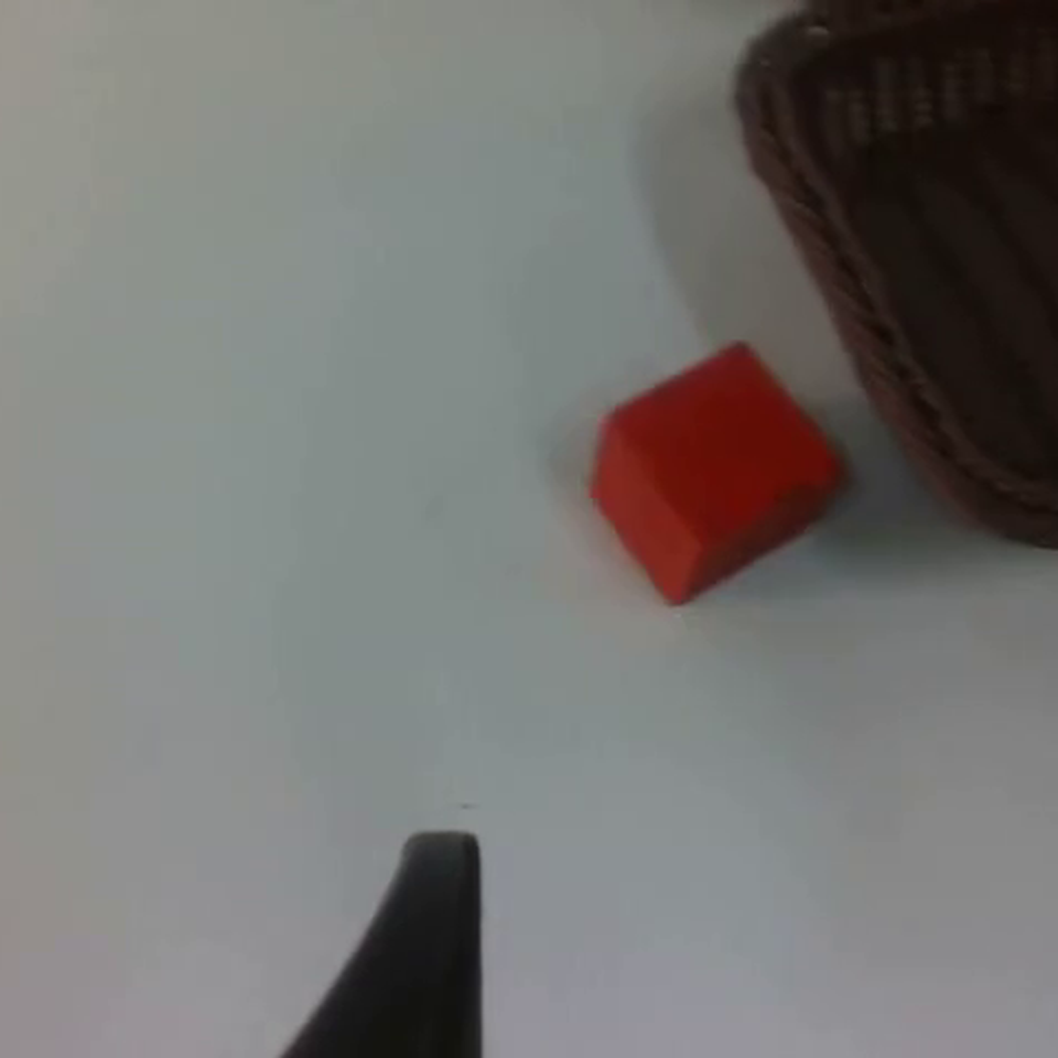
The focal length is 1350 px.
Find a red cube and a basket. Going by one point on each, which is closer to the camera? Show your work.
Red cube: pixel (715, 472), depth ≈ 37.3 cm
Basket: pixel (951, 148), depth ≈ 46.2 cm
Compare the depths: 37.3 < 46.2
Closer: red cube
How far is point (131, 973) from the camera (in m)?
0.364
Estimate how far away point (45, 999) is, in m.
0.361
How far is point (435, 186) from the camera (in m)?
0.476
